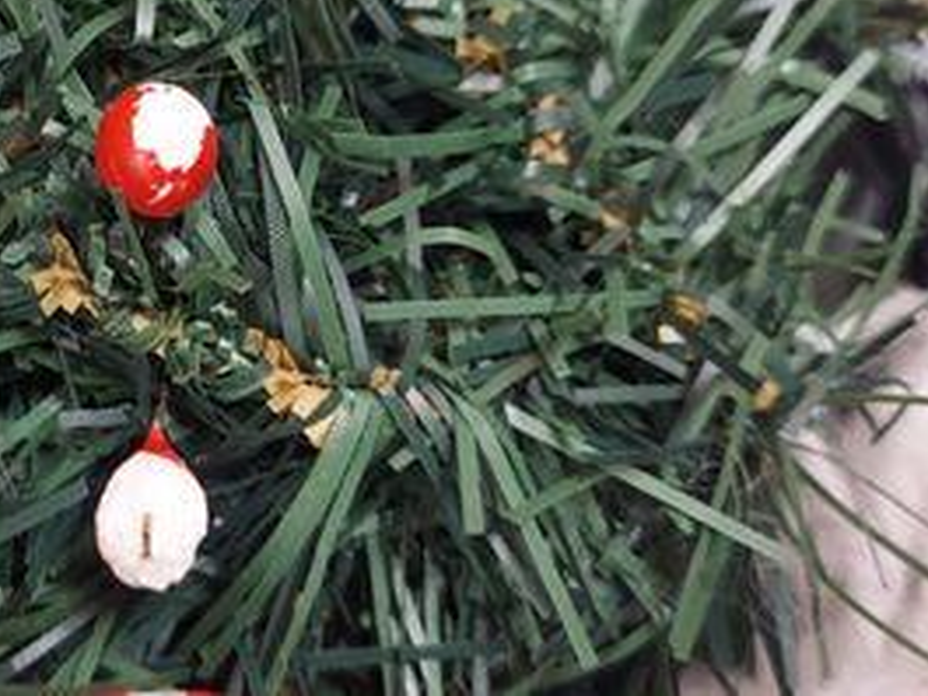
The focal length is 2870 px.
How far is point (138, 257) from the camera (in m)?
0.408
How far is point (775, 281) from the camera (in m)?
0.442
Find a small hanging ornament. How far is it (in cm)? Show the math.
Pixel: (152, 515)
Opposite edges: (145, 589), (159, 424)
Span in the image = √((159 − 145)² + (589 − 424)²) = 166 px
True span ≈ 2.3 cm
Distance from the camera = focal length × true span ÷ span in the image = 2870 × 2.3 ÷ 166 = 39.8 cm
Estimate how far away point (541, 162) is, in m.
0.438
